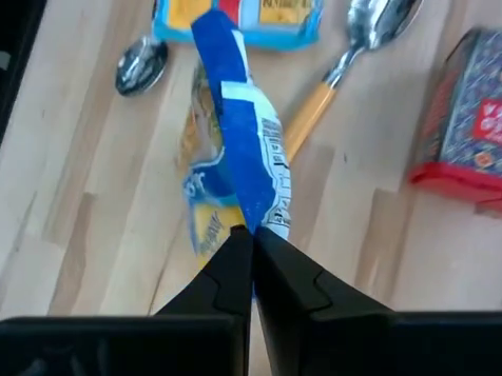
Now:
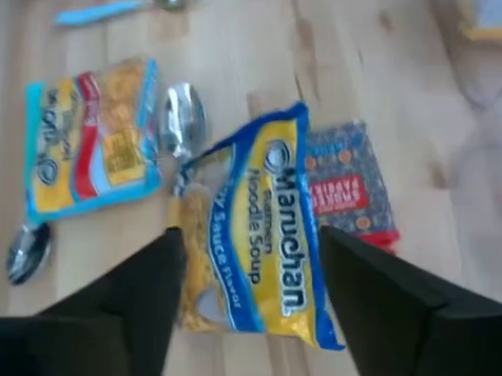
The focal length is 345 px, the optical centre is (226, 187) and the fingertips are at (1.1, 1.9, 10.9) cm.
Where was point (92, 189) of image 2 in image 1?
[235, 16]
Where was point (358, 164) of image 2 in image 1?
out of view
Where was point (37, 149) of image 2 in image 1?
out of view
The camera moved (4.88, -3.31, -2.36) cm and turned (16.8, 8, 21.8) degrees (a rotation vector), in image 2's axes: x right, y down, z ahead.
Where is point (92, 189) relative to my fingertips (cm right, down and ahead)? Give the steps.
Match in image 1: (235, 16)
Lens distortion: small
With the camera's turn undone = (235, 16) rotated by (-16.8, -8, -21.8) degrees = (147, 142)
Parallax in x = 147 - 92 = 55 px
Pixels from centre = 147 - 226 = -79 px
Depth = (focal length * move right - pixels from centre * move ahead) / parallax = (345 * 4.88 - (-79) * (-2.36)) / 55 = (1683.6 - 186.44) / 55 = 1497.16 / 55 = 27.2 cm
Right of the camera = (x - centre x) * depth / focal length = (92 - 226) * 27.2 / 345 = -10.6 cm
Down from the camera = (y - centre y) * depth / focal length = (189 - 187) * 27.2 / 345 = 0.2 cm
Offset = (right, down, depth) - fingertips = (-10.6, 0.2, 27.2) - (1.1, 1.9, 10.9) = (-11.7, -1.7, 16.3) cm
Between the fingers? no
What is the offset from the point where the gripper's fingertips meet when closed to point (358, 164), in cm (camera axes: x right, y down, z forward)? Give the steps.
Match in image 1: out of view, so can't triangulate
Depth ~ 21.5 cm
Right of the camera = (x - centre x) * depth / focal length = (358 - 226) * 21.5 / 345 = 8.2 cm
Down from the camera = (y - centre y) * depth / focal length = (164 - 187) * 21.5 / 345 = -1.4 cm
Offset = (right, down, depth) - fingertips = (8.2, -1.4, 21.5) - (1.1, 1.9, 10.9) = (7.1, -3.3, 10.6) cm
Between the fingers? no
